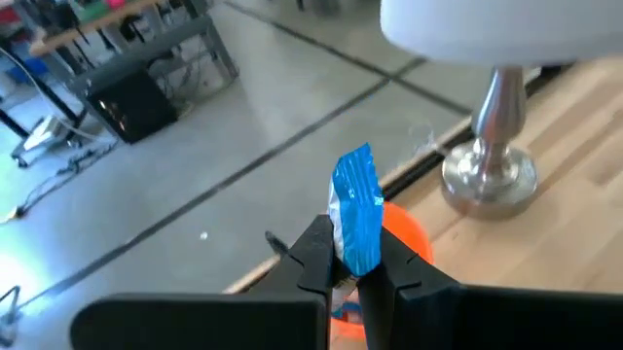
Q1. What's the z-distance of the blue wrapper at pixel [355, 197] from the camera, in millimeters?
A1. 80 mm

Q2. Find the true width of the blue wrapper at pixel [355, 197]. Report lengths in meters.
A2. 0.014 m

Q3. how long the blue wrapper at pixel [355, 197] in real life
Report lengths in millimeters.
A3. 32 mm

